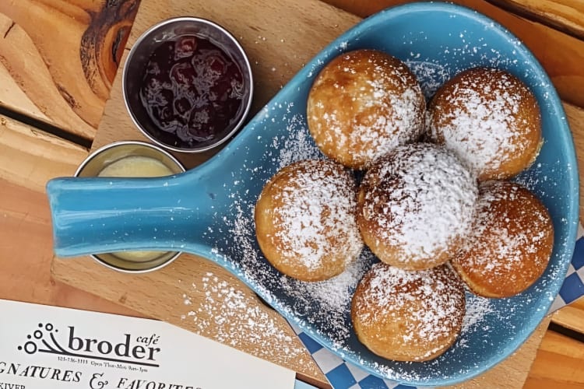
- lens-to-lingonberry jam @ (191, 91) distance (millimeters): 436
- the golden brown fried dough ball @ (309, 220) or the spot at (120, 159) nearer camera: golden brown fried dough ball @ (309, 220)
- the spot at (33, 275) compared to the spot at (528, 130), nearer: spot at (528, 130)
- depth reading for the metal ramekin @ (143, 58) (millimeters): 440
- the blue dish handle @ (128, 214) distance from lens (millimeters): 395
- Euclidean distance the metal ramekin @ (143, 58) to the blue dish handle @ (128, 214) (millimeters): 87
- d(the spot at (120, 159), the lingonberry jam @ (191, 91)) (millimeters): 55
- 3D distance between the spot at (528, 130) and the golden brown fried dough ball @ (309, 220) (millimeters): 101
